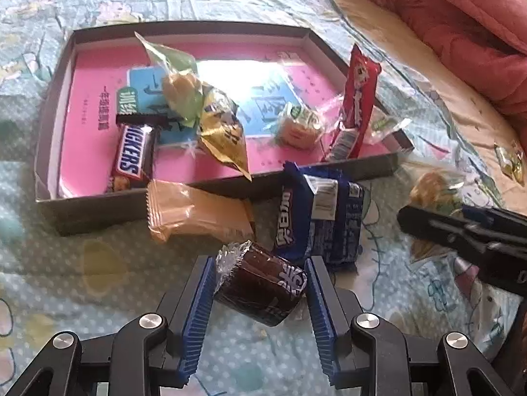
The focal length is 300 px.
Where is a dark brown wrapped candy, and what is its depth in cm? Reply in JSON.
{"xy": [262, 283], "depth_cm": 10.4}
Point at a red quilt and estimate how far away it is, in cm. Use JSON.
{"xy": [463, 18], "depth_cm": 55.0}
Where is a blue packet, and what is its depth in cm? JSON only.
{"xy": [319, 223], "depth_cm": 18.0}
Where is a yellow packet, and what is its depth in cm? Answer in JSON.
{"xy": [222, 138], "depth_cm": 17.2}
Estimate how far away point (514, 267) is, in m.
0.096
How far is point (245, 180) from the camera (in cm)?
18.5
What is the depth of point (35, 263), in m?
0.133
